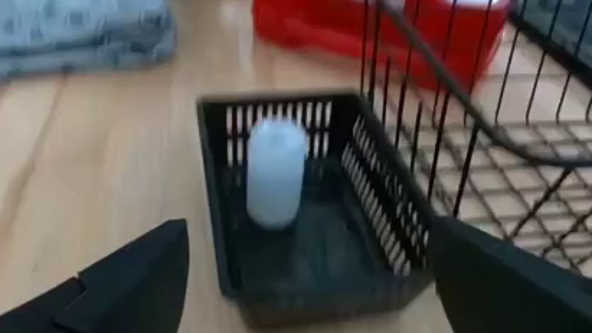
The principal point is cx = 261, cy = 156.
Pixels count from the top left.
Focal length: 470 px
Output the position of the small white round plastic vial minus the position of the fingertips, along camera axes x right, y down, z forward, in centimetres. -> (-0.2, -3.0, 15.7)
